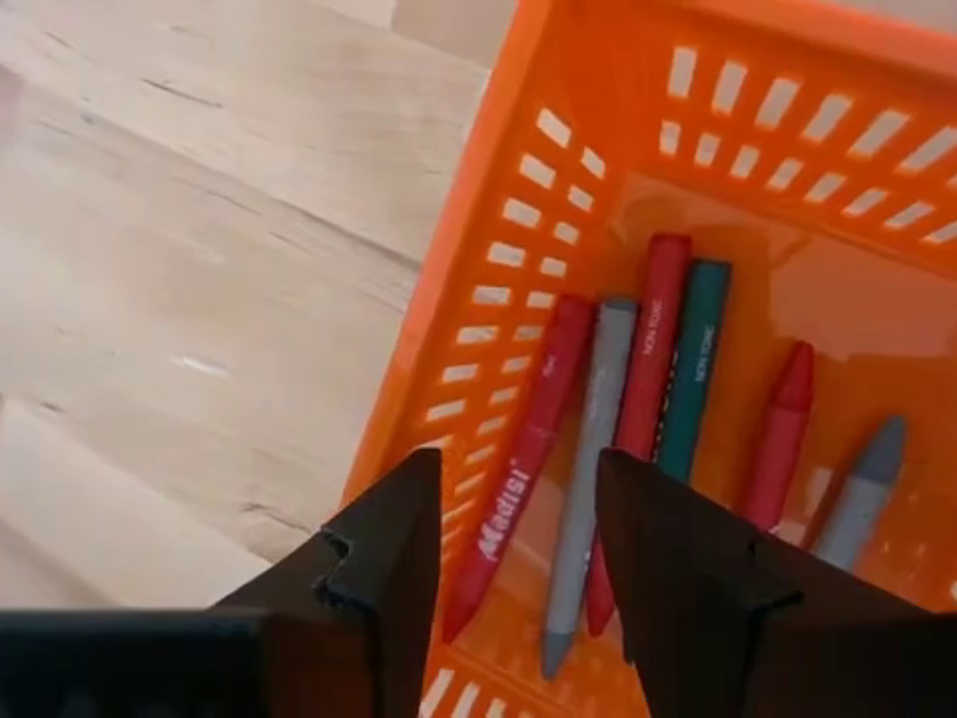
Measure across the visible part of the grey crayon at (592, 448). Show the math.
Real size ≈ 9.1 cm
Opposite edges: (549, 679), (621, 297)
Size in the image = √((621 − 549)² + (679 − 297)²) = 389 px
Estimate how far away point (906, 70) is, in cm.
7.3
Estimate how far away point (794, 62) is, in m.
0.082
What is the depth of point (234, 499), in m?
0.179
